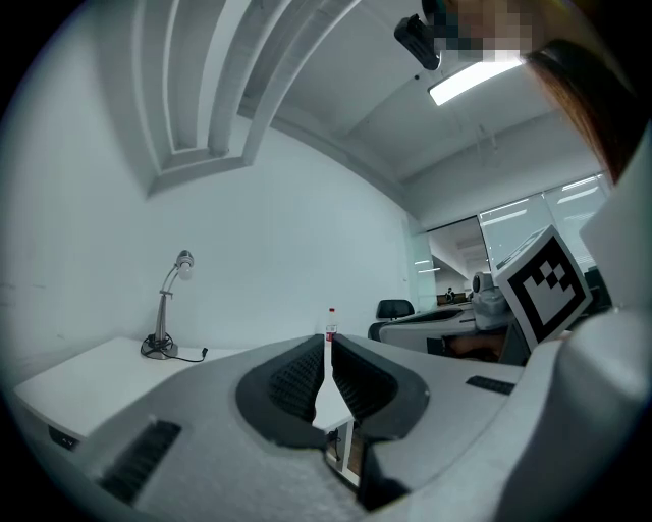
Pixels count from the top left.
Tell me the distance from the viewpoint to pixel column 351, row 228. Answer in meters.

Roughly 1.319 meters from the viewpoint.

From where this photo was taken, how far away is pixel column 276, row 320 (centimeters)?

Estimated at 80.0 centimeters.

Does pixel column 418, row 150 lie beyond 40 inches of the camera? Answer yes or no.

yes

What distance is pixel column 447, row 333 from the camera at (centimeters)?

Its depth is about 10.4 centimeters.

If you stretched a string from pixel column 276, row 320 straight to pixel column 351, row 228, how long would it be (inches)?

Just about 37.1 inches.

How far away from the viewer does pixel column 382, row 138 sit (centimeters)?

Around 197.4 centimeters.

